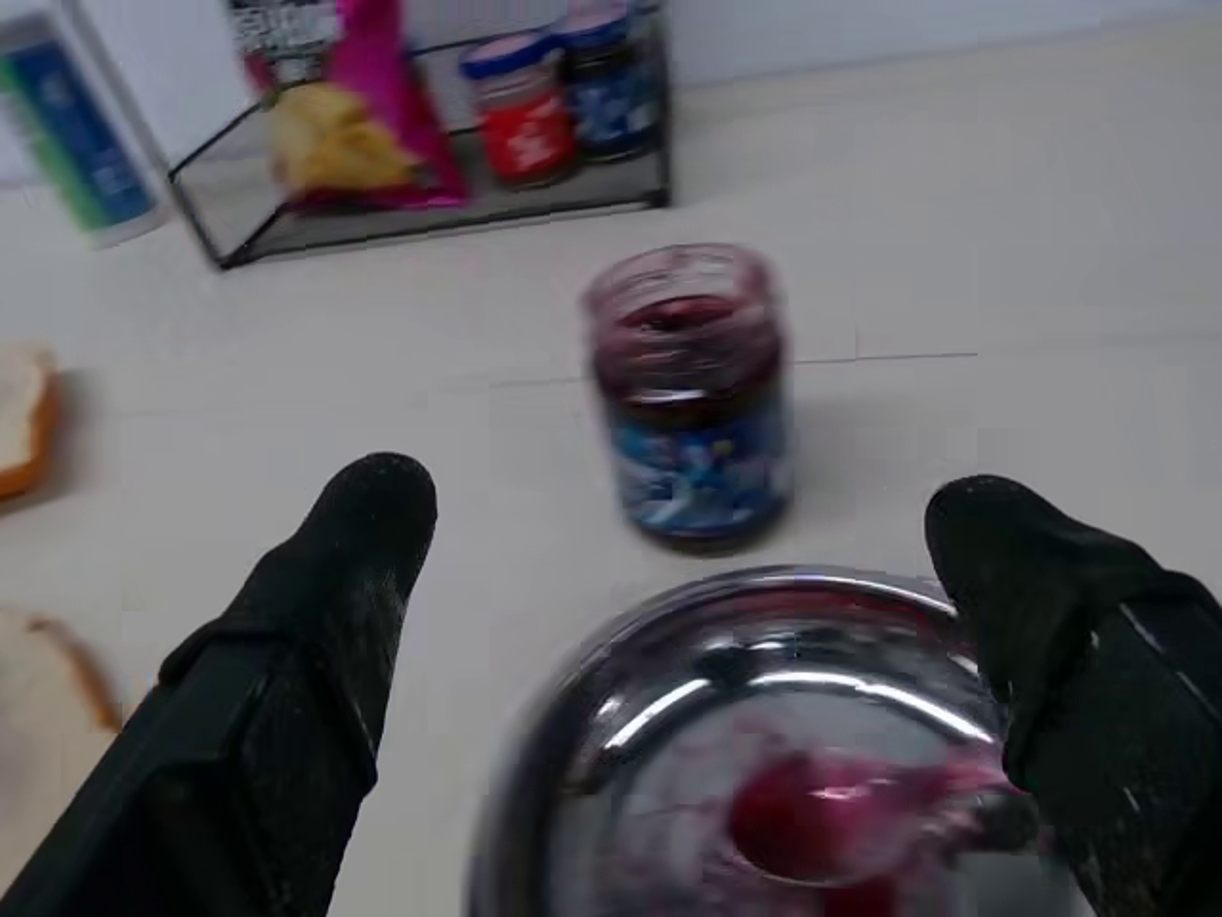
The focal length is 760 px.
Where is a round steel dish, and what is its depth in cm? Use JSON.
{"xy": [739, 667], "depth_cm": 20.3}
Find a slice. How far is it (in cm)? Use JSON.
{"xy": [31, 371], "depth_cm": 37.1}
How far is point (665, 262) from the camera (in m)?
0.229
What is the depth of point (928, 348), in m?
0.292
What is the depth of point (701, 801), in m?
0.185
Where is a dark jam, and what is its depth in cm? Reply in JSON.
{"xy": [690, 348], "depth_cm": 20.0}
